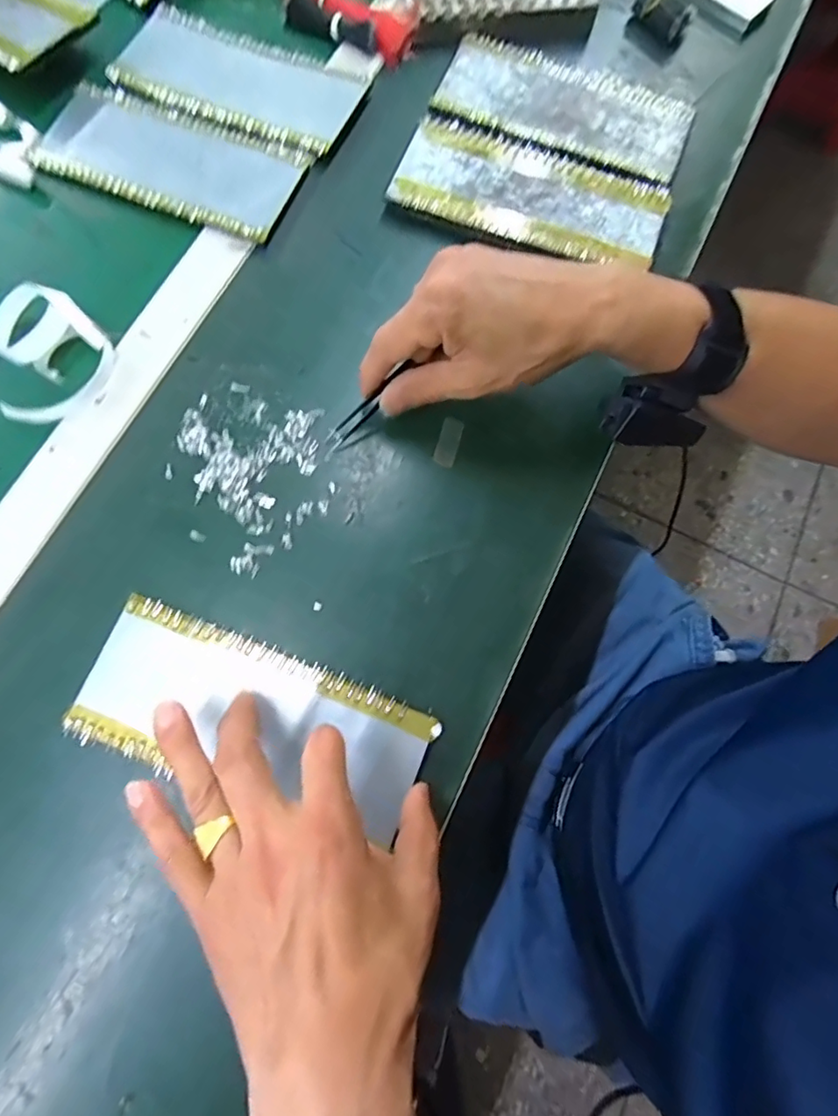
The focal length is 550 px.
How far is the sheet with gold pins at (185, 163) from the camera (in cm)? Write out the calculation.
Opposite edges: (53, 121), (287, 204)
Real size ≈ 19.0 cm
Size in the image = √((287 - 53)² + (204 - 121)²) = 248 px
Depth = focal length · real size / size in the image = 550 · 19.0 / 248 = 42.1 cm
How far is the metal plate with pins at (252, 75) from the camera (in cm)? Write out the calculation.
Opposite edges: (132, 42), (346, 127)
Real size ≈ 18.7 cm
Size in the image = √((346 - 132)² + (127 - 42)²) = 230 px
Depth = focal length · real size / size in the image = 550 · 18.7 / 230 = 44.7 cm
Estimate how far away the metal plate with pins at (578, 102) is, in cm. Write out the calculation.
Opposite edges: (449, 67), (684, 146)
Real size ≈ 20.2 cm
Size in the image = √((684 - 449)² + (146 - 67)²) = 248 px
Depth = focal length · real size / size in the image = 550 · 20.2 / 248 = 44.8 cm
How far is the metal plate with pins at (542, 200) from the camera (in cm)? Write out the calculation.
Opposite edges: (403, 157), (658, 243)
Real size ≈ 20.3 cm
Size in the image = √((658 - 403)² + (243 - 157)²) = 269 px
Depth = focal length · real size / size in the image = 550 · 20.3 / 269 = 41.5 cm
